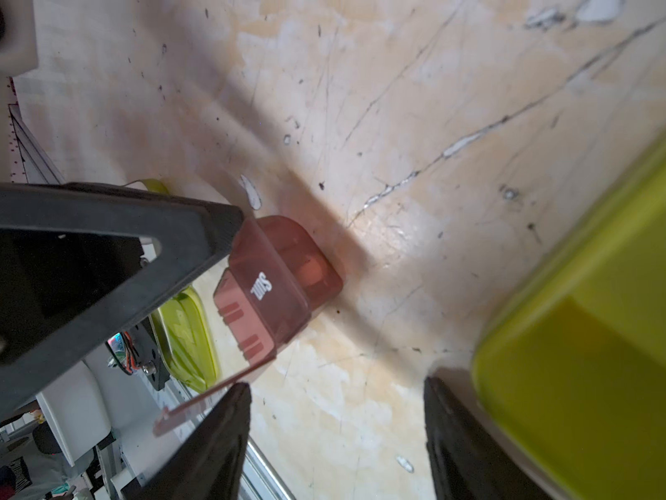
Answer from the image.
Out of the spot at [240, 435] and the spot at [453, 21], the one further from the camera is the spot at [240, 435].
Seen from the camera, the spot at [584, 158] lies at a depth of 6.1 cm.
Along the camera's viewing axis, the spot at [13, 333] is 8.4 cm out.
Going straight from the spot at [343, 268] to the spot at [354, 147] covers 4.1 cm.
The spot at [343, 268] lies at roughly 10.9 cm from the camera.
